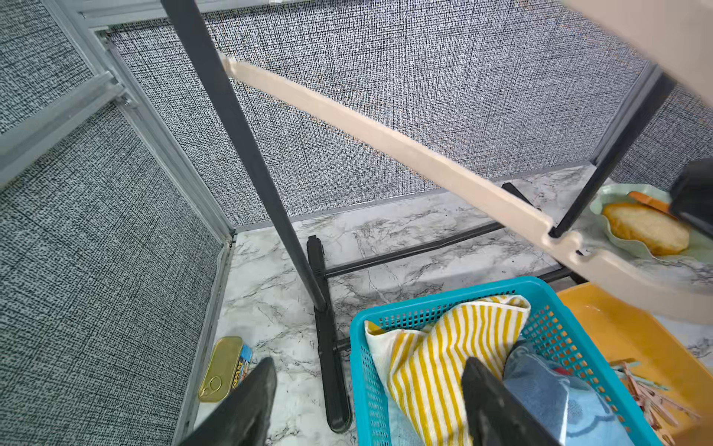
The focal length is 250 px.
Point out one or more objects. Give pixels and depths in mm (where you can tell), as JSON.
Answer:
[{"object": "orange tray", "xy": [618, 329], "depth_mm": 455}, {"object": "beige hanger", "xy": [386, 143]}]

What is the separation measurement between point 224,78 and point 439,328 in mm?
393

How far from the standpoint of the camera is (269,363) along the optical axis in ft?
0.296

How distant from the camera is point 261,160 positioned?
246 millimetres

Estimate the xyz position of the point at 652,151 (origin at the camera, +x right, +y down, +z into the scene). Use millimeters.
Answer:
(756, -188, 652)

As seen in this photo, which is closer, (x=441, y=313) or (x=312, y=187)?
(x=441, y=313)

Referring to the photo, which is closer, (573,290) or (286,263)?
(573,290)

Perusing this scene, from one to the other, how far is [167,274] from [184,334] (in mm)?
126

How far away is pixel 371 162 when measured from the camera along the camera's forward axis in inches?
26.56

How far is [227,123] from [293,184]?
47.7 cm

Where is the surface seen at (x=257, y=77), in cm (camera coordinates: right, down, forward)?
(-8.2, -10.8, 19.2)

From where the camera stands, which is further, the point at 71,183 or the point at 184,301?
the point at 184,301

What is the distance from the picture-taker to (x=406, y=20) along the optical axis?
483mm

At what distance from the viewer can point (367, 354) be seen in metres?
0.396

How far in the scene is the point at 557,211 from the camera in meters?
0.650

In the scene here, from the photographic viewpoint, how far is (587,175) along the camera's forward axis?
2.366 ft

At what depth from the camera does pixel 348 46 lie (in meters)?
0.498

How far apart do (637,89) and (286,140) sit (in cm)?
91.1
